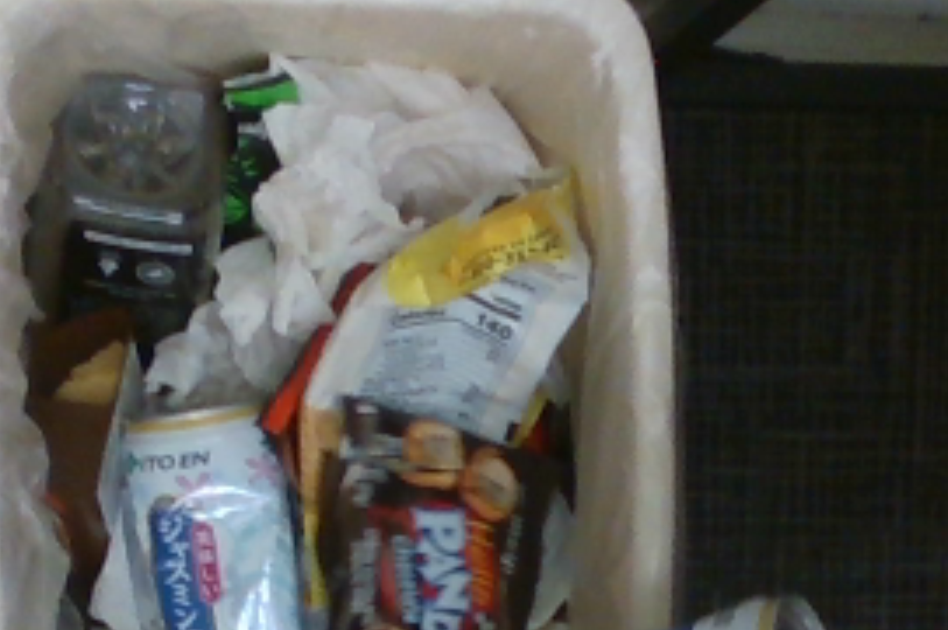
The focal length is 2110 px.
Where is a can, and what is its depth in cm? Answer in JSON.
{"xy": [208, 491], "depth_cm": 73.9}
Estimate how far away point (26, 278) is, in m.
0.742
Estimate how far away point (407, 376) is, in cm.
72.2
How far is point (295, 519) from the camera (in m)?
0.745
